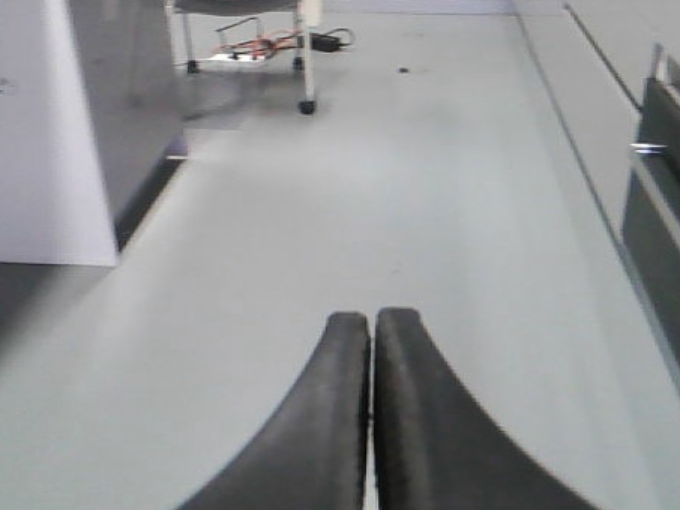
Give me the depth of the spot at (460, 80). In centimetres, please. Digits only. 289.1
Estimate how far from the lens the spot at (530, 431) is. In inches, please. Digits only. 52.6
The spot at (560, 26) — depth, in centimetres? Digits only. 242.7
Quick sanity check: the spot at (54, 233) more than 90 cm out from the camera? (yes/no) yes
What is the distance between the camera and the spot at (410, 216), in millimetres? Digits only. 1978
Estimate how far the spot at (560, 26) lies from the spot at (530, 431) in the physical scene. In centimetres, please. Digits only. 158.9
